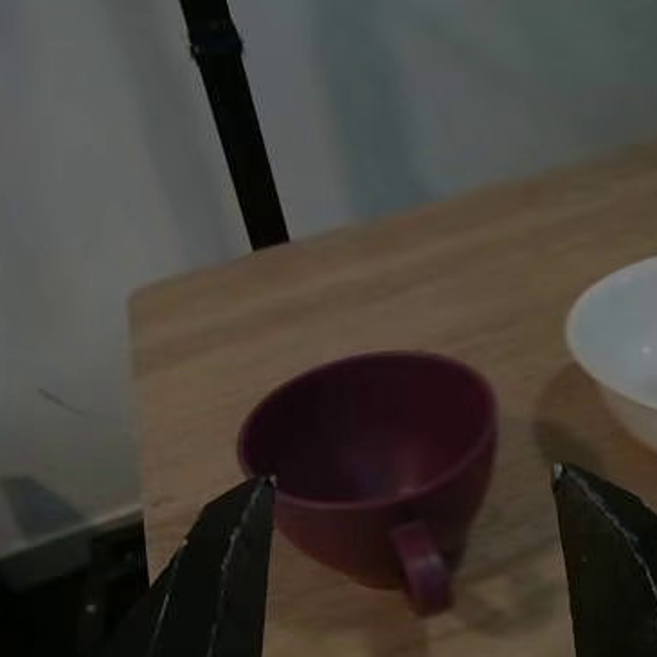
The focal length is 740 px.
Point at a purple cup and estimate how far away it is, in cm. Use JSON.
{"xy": [373, 447], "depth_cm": 30.6}
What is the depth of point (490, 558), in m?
0.285
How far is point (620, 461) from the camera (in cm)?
31.4
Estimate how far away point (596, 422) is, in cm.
34.0
